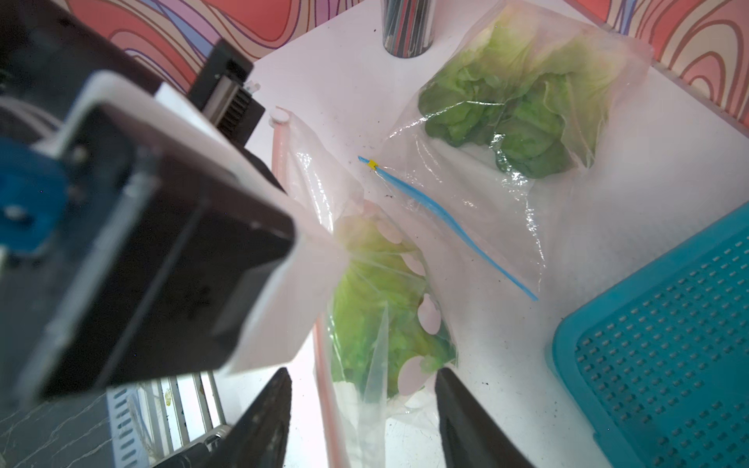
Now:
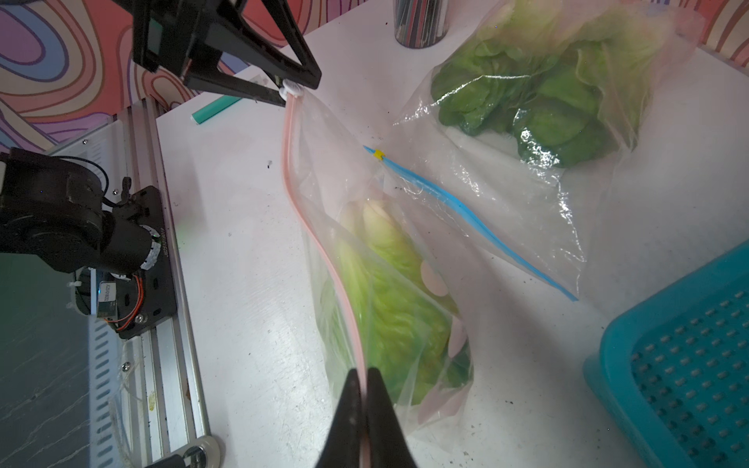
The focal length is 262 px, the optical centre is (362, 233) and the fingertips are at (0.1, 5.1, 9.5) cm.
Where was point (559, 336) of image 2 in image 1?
[527, 326]
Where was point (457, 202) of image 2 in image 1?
[442, 210]
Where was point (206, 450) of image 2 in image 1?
[223, 436]
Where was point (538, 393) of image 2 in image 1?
[508, 374]
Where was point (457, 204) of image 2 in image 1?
[441, 213]
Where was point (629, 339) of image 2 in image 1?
[575, 334]
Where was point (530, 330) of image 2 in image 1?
[503, 322]
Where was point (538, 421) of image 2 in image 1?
[508, 397]
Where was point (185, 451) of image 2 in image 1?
[205, 439]
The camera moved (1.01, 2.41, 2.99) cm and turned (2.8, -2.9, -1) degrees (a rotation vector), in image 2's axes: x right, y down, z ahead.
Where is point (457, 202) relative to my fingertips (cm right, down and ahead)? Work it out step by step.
In image 1: (442, 210)
Lens distortion: small
Without the rotation = (442, 210) rotated by (-2.8, 2.9, 1) degrees = (457, 224)
Disparity in y = 224 - 202 = 22 px
Pixels from centre = 224 - 233 = -9 px
Depth = (focal length * move down - pixels from centre * move ahead) / disparity = (262 * 2.41 - (-9) * 2.99) / 22 = (631.42 - (-26.91)) / 22 = 658.33 / 22 = 29.9 cm
Right of the camera ~ 10.9 cm
Down from the camera ~ -3.3 cm
From the fingertips = (right, down, depth) - fingertips = (10.9, -3.3, 29.9) - (0.1, 5.1, 9.5) = (10.8, -8.4, 20.4) cm
Would closing now pinch that exact spot? no
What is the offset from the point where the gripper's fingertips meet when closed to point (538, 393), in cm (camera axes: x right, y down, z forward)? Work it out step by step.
In image 1: (508, 374)
Lens distortion: small
Without the rotation = (508, 374) rotated by (-2.8, 2.9, 1) degrees = (528, 399)
Disparity in x = 528 - 538 = -10 px
Pixels from centre = 528 - 362 = 166 px
Depth = (focal length * move right - pixels from centre * move ahead) / disparity = (262 * 1.01 - 166 * 2.99) / (-10) = (264.62 - 496.34) / (-10) = -231.72 / (-10) = 23.2 cm
Right of the camera ~ 15.7 cm
Down from the camera ~ 13.3 cm
From the fingertips = (right, down, depth) - fingertips = (15.7, 13.3, 23.2) - (0.1, 5.1, 9.5) = (15.6, 8.2, 13.7) cm
Would closing now pinch that exact spot? no
